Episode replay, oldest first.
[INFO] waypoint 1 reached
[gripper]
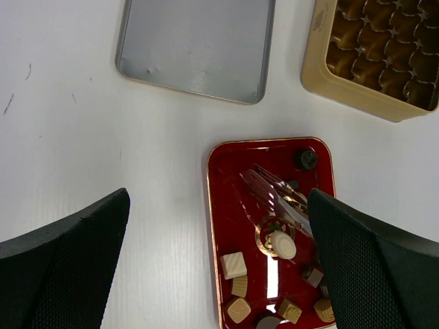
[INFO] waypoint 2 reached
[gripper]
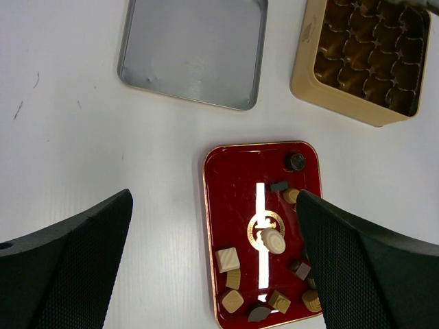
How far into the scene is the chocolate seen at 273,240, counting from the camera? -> That's 356 mm.
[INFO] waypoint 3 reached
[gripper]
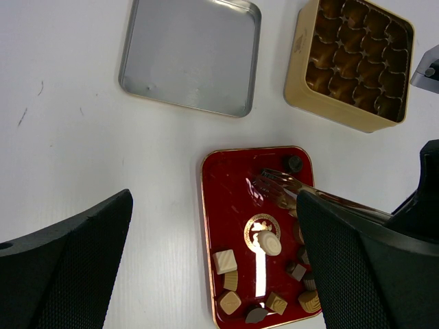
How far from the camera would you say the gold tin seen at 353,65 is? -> About 400 mm from the camera.
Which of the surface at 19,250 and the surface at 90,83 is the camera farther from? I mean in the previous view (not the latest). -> That would be the surface at 90,83.
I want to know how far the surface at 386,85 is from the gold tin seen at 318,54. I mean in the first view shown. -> roughly 109 mm
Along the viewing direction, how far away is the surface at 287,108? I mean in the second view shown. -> Around 394 mm.
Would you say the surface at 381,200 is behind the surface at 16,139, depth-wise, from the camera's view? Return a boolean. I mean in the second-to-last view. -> True
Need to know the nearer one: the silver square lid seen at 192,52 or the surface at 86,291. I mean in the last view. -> Going with the surface at 86,291.
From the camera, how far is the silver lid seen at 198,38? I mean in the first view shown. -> About 367 mm.
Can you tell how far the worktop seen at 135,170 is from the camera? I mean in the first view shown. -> That's 338 mm.
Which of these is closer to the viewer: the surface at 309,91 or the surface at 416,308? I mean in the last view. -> The surface at 416,308, it seems.
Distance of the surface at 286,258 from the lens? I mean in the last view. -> 384 mm or so.
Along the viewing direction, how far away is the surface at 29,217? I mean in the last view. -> Close to 309 mm.
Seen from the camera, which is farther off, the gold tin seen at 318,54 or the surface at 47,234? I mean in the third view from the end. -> The gold tin seen at 318,54 lies farther out.
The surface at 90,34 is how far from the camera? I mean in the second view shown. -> About 332 mm.
